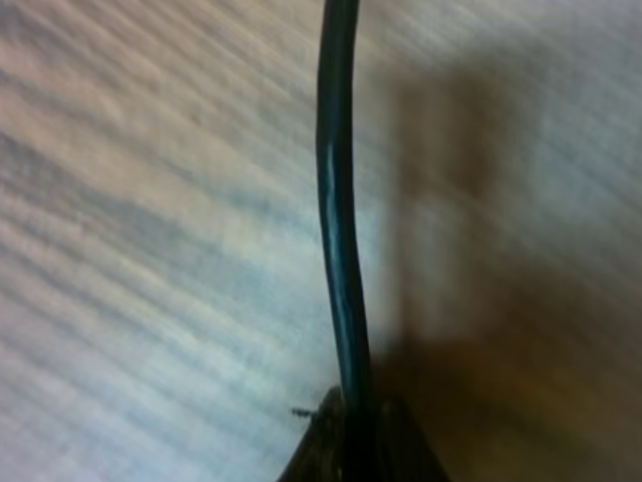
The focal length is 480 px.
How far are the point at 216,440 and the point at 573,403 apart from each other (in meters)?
0.076

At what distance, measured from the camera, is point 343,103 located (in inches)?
3.15

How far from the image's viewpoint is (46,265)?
4.43 inches

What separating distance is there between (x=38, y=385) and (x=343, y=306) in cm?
7.9

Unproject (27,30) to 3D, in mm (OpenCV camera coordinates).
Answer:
(-61, -44, 107)

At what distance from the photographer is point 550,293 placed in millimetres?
87

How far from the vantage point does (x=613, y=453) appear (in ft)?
0.288

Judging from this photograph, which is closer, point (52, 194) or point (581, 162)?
point (581, 162)

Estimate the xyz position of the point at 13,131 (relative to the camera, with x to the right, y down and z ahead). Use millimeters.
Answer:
(-66, -24, 111)

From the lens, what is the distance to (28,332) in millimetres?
116

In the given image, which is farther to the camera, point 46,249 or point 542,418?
point 46,249

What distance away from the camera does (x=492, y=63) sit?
8.5 centimetres

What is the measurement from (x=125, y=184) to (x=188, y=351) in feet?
0.125

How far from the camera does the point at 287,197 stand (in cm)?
9.8

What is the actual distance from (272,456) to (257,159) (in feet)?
0.208

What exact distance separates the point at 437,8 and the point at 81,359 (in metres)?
0.106

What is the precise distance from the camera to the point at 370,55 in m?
0.090

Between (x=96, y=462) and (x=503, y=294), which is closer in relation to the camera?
(x=503, y=294)

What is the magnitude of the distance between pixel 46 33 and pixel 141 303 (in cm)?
6.0

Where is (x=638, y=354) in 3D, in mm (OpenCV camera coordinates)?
(61, 22, 85)

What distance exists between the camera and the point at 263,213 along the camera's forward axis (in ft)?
0.325
